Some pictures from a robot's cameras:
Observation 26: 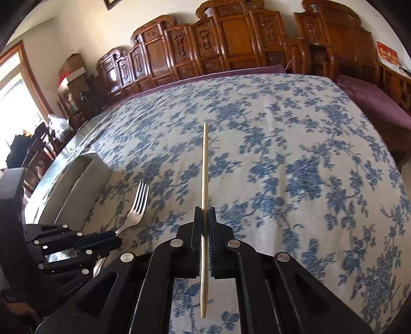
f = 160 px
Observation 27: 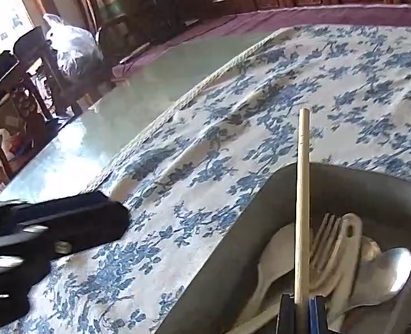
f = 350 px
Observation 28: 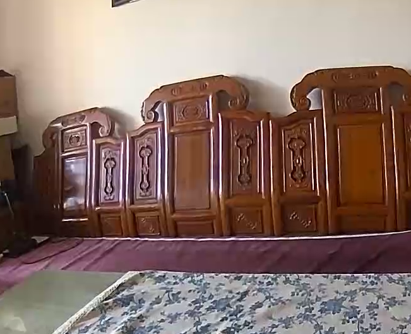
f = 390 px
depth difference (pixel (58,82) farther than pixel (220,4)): 43 cm
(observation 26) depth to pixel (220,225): 10 cm
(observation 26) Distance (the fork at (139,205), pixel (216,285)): 14 cm
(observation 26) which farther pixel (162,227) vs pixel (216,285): pixel (162,227)
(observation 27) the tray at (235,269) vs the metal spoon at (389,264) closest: the metal spoon
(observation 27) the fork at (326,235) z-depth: 24 cm
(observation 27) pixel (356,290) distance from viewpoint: 20 cm
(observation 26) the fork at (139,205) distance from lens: 20 cm
